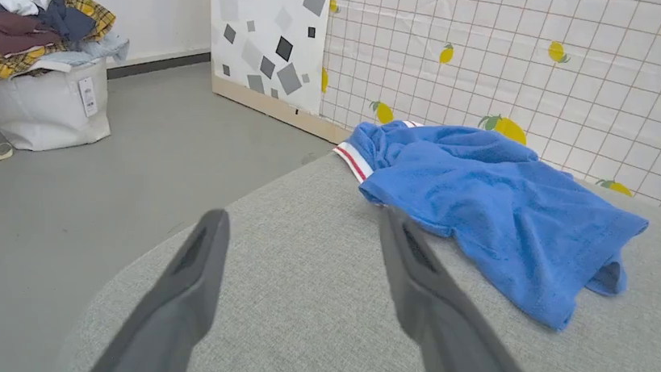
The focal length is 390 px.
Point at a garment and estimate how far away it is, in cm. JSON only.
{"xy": [542, 234], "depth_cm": 30.3}
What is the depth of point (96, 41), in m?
1.203
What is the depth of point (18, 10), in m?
1.037
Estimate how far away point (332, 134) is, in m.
1.330
